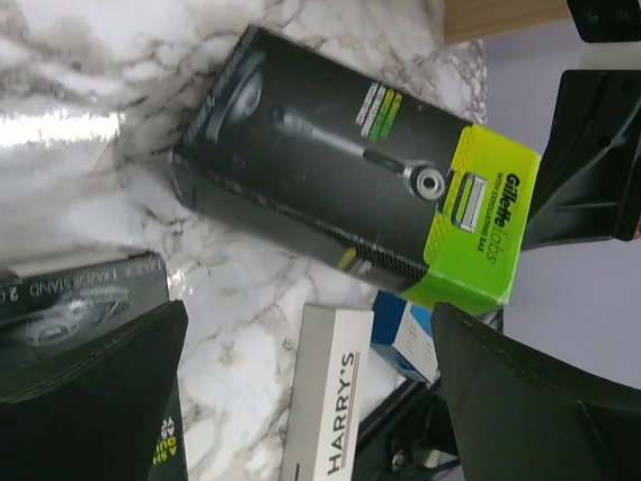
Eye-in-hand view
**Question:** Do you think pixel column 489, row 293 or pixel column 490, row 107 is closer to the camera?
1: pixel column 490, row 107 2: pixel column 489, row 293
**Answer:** 2

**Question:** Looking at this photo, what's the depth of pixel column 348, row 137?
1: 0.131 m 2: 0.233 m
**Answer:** 2

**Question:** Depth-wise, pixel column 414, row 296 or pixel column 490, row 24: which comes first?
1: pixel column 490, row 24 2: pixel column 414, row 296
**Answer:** 2

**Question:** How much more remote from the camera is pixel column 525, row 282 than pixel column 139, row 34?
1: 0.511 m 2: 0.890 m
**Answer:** 1

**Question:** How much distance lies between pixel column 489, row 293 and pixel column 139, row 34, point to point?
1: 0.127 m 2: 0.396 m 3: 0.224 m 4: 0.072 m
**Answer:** 3

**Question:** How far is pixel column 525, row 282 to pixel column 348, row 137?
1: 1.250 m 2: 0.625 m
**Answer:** 2

